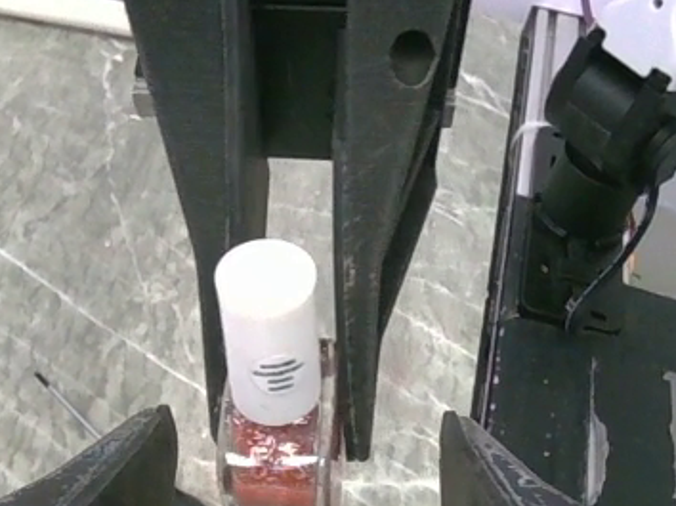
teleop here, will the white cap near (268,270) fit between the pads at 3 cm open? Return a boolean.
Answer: true
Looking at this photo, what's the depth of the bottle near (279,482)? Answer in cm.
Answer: 14.5 cm
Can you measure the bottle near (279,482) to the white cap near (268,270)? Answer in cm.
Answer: 4.1 cm
